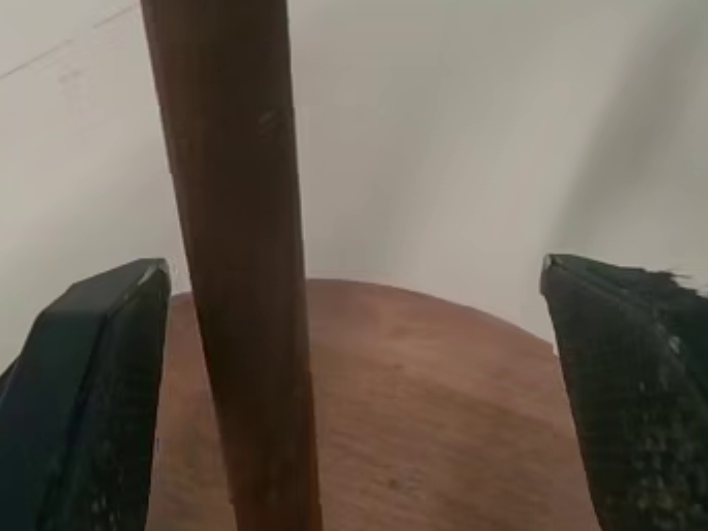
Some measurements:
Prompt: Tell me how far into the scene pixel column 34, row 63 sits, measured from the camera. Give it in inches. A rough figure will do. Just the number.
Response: 11

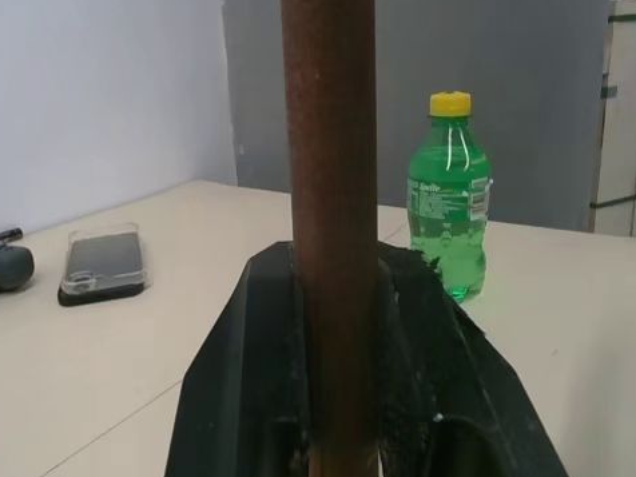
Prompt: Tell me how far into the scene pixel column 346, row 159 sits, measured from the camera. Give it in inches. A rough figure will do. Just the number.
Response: 3

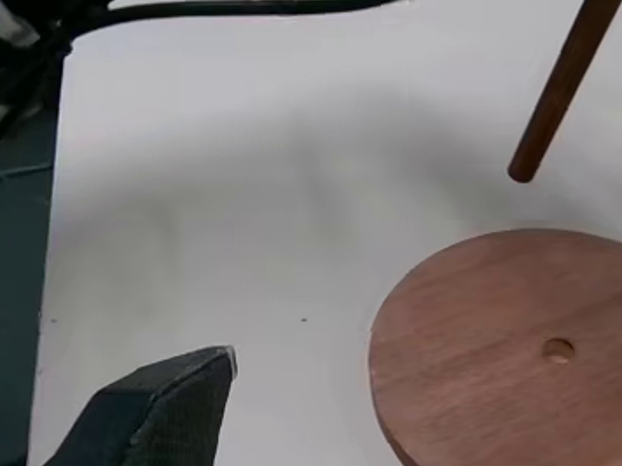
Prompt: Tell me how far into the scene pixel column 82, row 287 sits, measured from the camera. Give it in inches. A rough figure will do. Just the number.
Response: 12

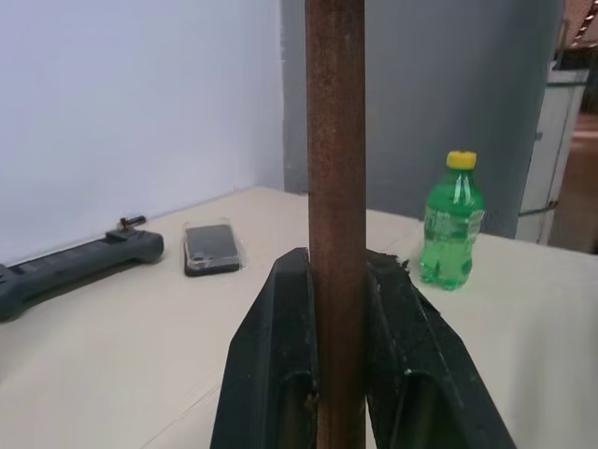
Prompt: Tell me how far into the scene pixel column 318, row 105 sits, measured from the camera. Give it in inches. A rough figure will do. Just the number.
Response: 3

